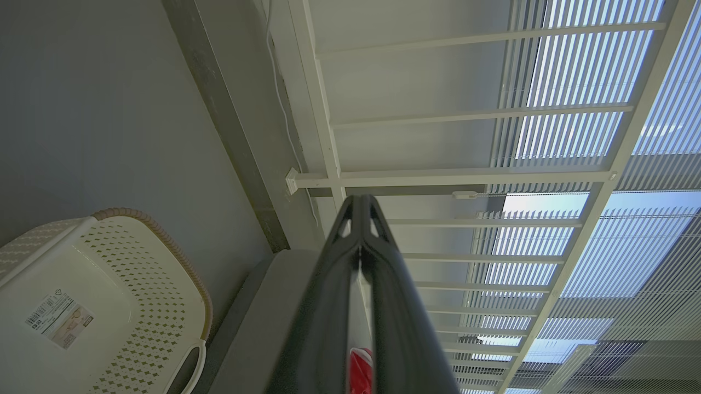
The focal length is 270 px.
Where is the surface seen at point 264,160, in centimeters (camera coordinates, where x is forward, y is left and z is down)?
(76.6, 24.6, -7.9)

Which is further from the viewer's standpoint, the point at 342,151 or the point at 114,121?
the point at 342,151

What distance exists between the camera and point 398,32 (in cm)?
82.4

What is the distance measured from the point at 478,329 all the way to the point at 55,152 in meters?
1.58

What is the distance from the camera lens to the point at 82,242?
14.46 inches

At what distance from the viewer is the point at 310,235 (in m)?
1.12

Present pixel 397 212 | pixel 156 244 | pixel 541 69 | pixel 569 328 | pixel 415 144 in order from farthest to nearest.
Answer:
pixel 569 328, pixel 397 212, pixel 415 144, pixel 541 69, pixel 156 244

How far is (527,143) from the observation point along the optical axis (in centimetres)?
91.8

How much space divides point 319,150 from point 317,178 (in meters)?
0.24

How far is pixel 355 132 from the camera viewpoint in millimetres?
1046

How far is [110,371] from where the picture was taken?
394mm

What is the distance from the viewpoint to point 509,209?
1.01 m

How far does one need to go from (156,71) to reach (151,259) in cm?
36.6

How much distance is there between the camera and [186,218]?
581mm

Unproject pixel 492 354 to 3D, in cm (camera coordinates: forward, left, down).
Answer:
(134.9, -73.7, 86.8)

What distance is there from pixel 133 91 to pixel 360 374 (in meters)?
0.70

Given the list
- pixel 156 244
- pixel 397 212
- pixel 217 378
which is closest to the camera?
pixel 156 244

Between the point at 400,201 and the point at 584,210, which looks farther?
the point at 400,201

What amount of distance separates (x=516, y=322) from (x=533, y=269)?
345 mm

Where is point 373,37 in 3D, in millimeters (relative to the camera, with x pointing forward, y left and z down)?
(842, -76, -479)

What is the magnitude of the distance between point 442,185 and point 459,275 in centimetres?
42.9

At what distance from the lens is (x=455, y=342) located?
4.614 ft

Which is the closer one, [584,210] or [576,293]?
[584,210]
